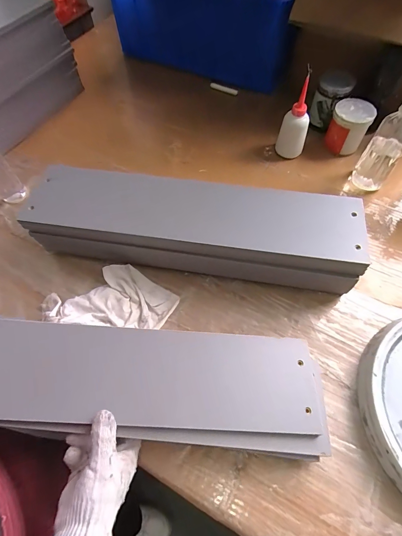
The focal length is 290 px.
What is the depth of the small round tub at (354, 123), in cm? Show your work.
Edge pixels: (364, 100), (332, 153)
True size ≈ 14.1 cm
Size in the image = √((364 - 332)² + (153 - 100)²) = 62 px
Depth = focal length · true size / size in the image = 290 · 14.1 / 62 = 66.0 cm
